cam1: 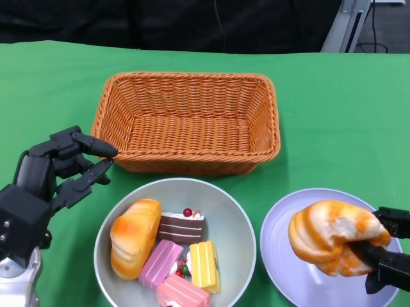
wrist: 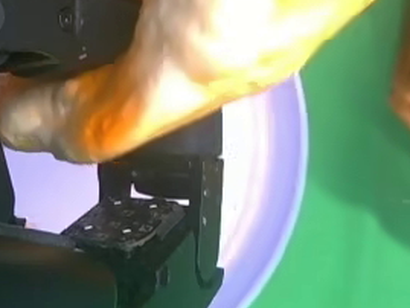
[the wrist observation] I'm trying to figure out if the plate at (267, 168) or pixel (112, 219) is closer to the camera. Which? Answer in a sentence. Of the plate at (267, 168) and pixel (112, 219), the shallower in depth is pixel (112, 219).
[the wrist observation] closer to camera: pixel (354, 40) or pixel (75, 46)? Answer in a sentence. From the camera's viewpoint, the closer of pixel (354, 40) and pixel (75, 46) is pixel (75, 46).
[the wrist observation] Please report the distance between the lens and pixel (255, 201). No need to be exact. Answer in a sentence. The range from the camera to pixel (255, 201) is 0.28 metres.
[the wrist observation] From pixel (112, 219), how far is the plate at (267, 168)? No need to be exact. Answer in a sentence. A straight line from pixel (112, 219) to the plate at (267, 168) would be 0.15 metres long.
